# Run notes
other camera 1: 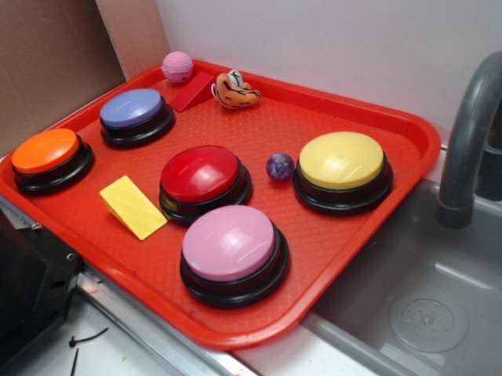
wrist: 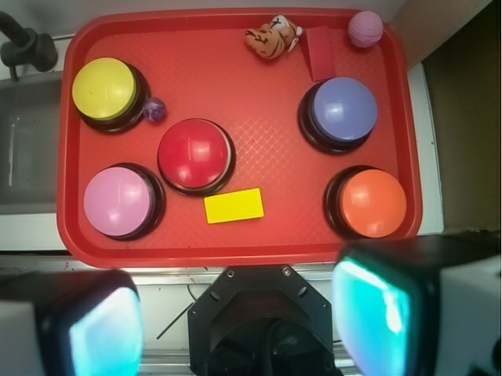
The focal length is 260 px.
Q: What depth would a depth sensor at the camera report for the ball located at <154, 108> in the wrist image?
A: 27.6 cm from the camera.
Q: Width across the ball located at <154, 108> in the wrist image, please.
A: My estimate is 2.6 cm.
